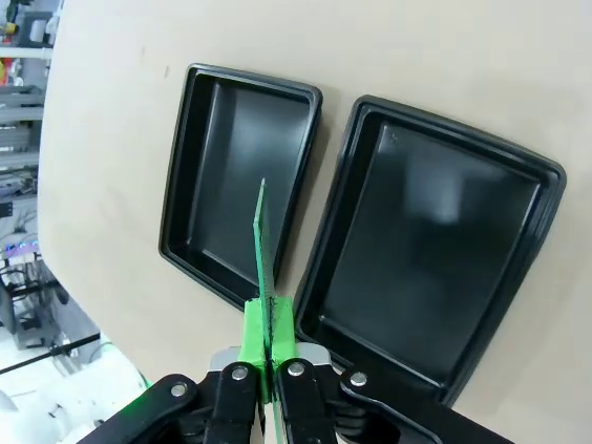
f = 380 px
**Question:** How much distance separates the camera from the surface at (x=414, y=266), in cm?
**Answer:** The depth is 25.6 cm.

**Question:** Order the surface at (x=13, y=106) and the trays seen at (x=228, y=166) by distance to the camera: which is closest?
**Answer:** The trays seen at (x=228, y=166), it seems.

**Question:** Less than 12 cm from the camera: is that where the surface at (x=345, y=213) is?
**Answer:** nope

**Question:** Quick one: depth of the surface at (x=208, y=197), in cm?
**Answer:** Maybe 35.2 cm.

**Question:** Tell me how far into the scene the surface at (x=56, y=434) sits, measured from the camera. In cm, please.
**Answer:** Looks like 55.2 cm.

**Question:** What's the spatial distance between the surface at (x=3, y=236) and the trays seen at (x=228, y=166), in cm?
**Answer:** 288.9 cm

